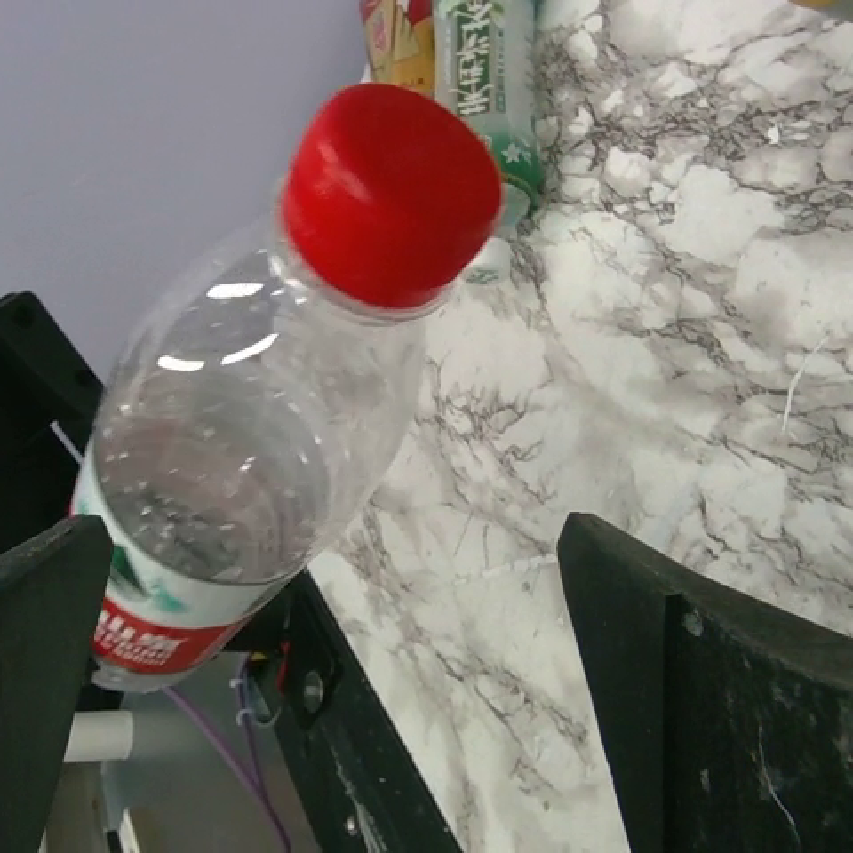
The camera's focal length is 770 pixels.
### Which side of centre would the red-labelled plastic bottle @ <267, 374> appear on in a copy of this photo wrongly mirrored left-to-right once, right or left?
Right

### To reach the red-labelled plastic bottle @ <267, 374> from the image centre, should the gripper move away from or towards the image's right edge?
Away from

